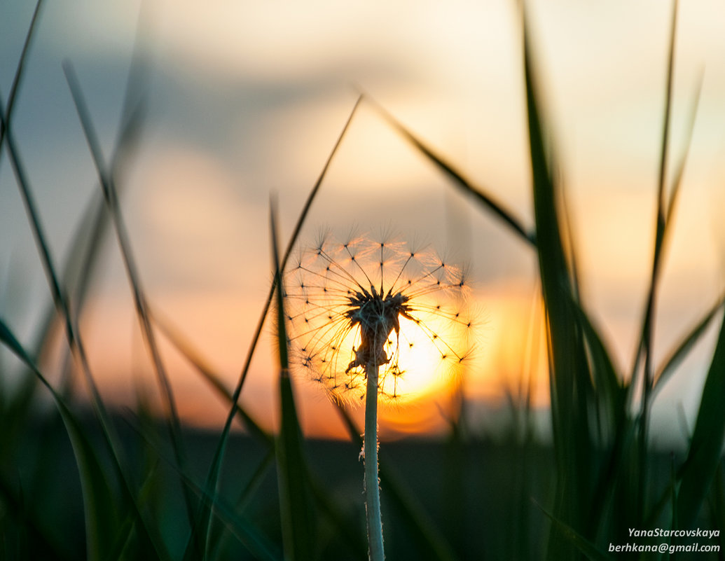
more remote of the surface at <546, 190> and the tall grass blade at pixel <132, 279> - the tall grass blade at pixel <132, 279>
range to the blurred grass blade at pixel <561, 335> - 186 millimetres
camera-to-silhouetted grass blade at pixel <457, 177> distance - 203 millimetres
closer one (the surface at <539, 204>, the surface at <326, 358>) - the surface at <539, 204>
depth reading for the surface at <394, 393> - 262 millimetres
